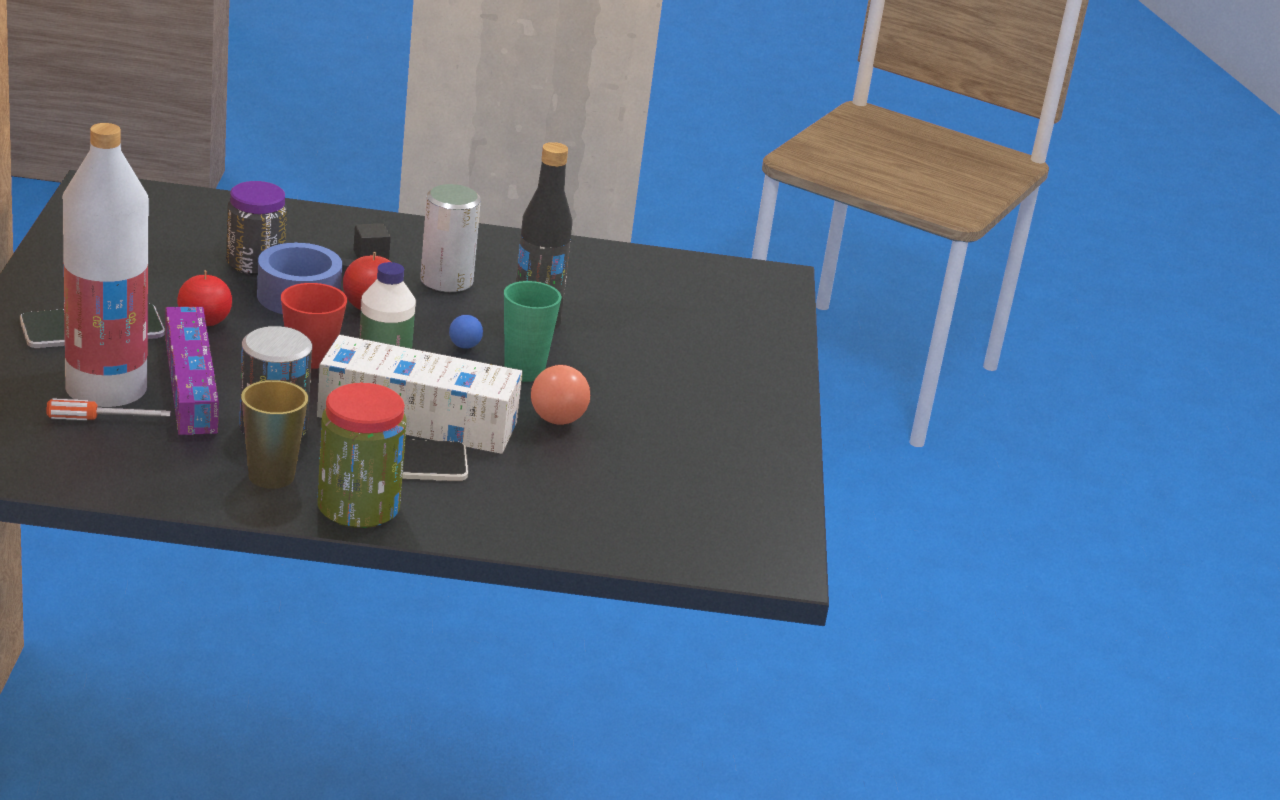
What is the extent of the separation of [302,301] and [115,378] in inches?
9.97

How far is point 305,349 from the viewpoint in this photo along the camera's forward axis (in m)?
2.33

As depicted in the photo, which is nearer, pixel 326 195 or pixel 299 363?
pixel 299 363

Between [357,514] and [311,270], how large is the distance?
53.9cm

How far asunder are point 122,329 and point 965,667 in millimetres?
1685

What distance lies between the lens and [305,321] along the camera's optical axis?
2.48m

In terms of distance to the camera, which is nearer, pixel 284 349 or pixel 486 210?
pixel 284 349

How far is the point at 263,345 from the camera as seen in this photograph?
233.0cm

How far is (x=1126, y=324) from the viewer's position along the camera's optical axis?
467.6 centimetres

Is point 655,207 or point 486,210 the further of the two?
point 655,207

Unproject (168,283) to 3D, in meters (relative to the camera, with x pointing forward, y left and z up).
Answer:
(2.651, 0.571, 0.141)

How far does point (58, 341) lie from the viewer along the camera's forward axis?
248.7 cm

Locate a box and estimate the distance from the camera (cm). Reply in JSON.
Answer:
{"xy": [191, 371], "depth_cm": 239.9}

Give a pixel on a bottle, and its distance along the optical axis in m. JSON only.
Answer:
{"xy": [388, 308], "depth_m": 2.465}

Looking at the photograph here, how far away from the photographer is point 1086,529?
3946mm

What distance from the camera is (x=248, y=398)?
227.8 cm

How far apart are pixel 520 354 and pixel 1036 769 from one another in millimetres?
1257

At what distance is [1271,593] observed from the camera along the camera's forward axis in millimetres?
3838

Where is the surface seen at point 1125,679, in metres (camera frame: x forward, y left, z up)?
(3.564, -0.790, -0.455)
